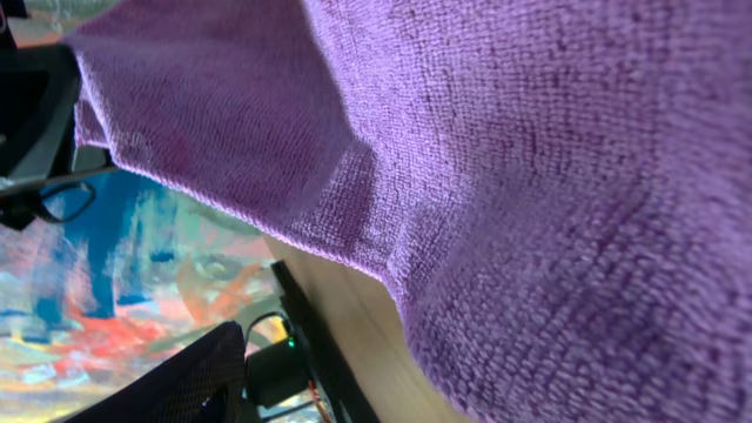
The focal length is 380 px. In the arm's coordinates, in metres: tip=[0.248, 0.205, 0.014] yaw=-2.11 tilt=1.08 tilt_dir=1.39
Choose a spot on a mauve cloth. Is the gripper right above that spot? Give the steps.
Mauve cloth: at (489, 147)
Going straight down, the gripper lands at: (479, 292)
Offset right in the picture ≈ -0.007 m (as if seen from straight overhead; perspective puts the point's pixel right of the landing spot)
Offset up in the picture ≈ 0.045 m
Picture right, in the arm's axes = (cos(yaw), sin(yaw)) = (cos(-2.11), sin(-2.11)) = (-0.513, -0.858)
Picture up, in the arm's axes = (-sin(yaw), cos(yaw)) = (0.858, -0.513)
Move = offset right × picture right + offset up × picture up = -0.007 × (-0.513, -0.858) + 0.045 × (0.858, -0.513) = (0.042, -0.017) m
New position = tip + move = (0.248, 0.205) + (0.042, -0.017) = (0.290, 0.188) m
Length of the move = √(0.042² + (-0.017)²) = 0.045 m
Lined up (within 0.02 m)? 0.045 ≥ 0.02, so no
